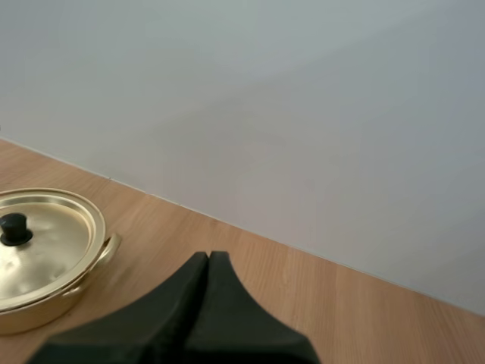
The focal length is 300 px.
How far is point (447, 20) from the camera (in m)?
0.284
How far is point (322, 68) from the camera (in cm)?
33.7
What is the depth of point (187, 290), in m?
0.080
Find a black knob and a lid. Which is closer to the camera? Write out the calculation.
Black knob: at (16, 234), depth ≈ 29.0 cm
Lid: at (53, 227), depth ≈ 32.8 cm
Depths: 29.0 < 32.8
Closer: black knob
